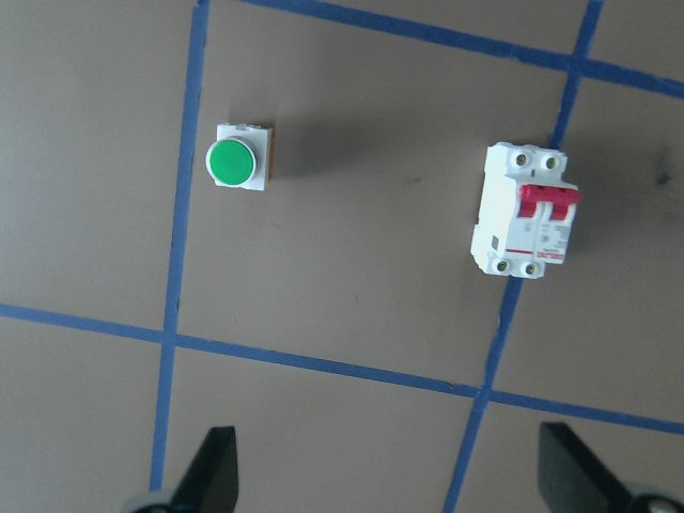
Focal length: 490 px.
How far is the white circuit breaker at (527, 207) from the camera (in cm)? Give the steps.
Actual size ~ 7.8 cm
Edge pixels: (516, 277), (538, 146)
Size in pixels = sqrt((538 - 516)**2 + (277 - 146)**2) = 133 px
Distance = focal length * actual size / size in pixels = 490 * 7.8 / 133 = 28.7 cm
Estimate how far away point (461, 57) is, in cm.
31.2
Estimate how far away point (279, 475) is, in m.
0.40
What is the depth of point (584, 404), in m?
0.38
